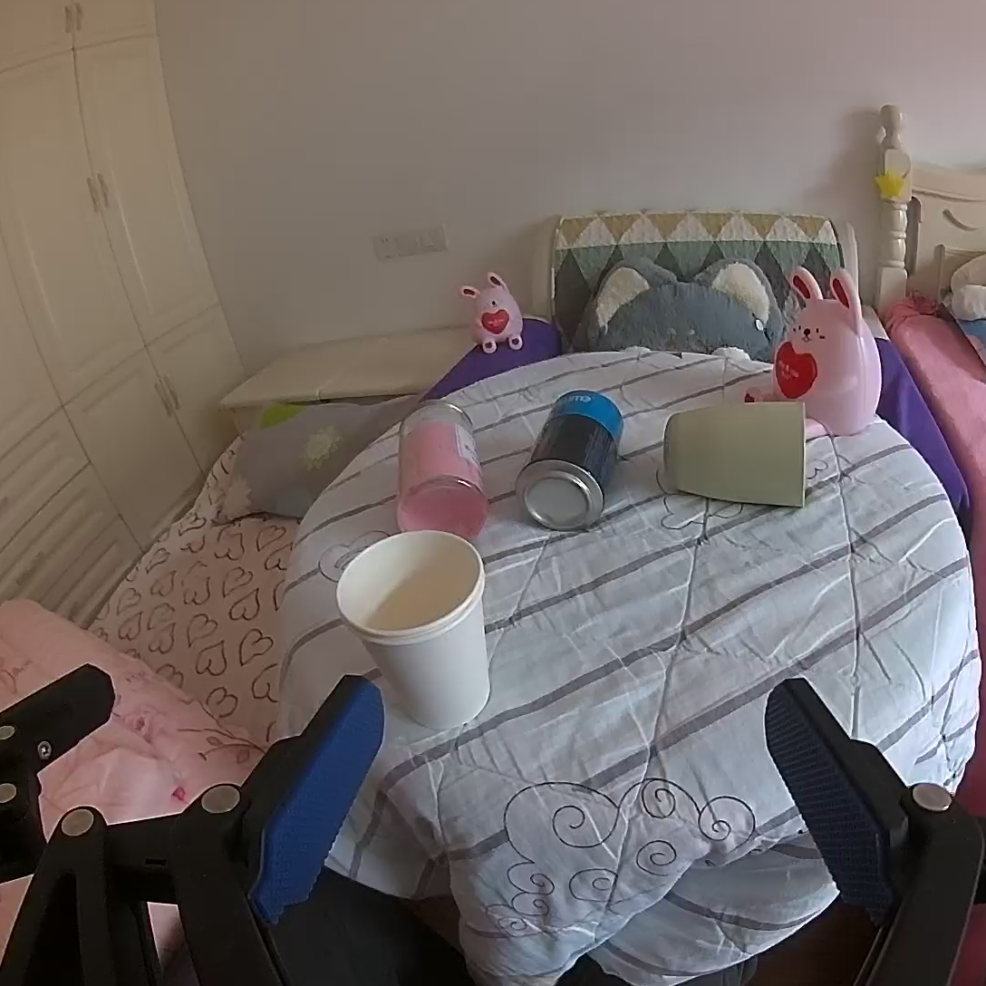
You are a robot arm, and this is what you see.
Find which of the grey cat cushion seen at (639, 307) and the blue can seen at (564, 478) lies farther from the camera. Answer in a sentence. Comparing the grey cat cushion seen at (639, 307) with the blue can seen at (564, 478), the object at greater depth is the grey cat cushion.
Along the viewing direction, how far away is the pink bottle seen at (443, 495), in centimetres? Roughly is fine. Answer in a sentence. Measured from the camera, the pink bottle seen at (443, 495) is 38 centimetres away.
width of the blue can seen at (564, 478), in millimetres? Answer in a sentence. The blue can seen at (564, 478) is approximately 58 millimetres in width.
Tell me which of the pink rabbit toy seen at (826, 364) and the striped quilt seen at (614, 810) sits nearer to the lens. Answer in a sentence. Checking the pink rabbit toy seen at (826, 364) against the striped quilt seen at (614, 810), the one with less depth is the striped quilt.
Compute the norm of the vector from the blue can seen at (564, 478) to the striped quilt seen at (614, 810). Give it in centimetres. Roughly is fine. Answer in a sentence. A string stretched from the blue can seen at (564, 478) to the striped quilt seen at (614, 810) would measure 22 centimetres.
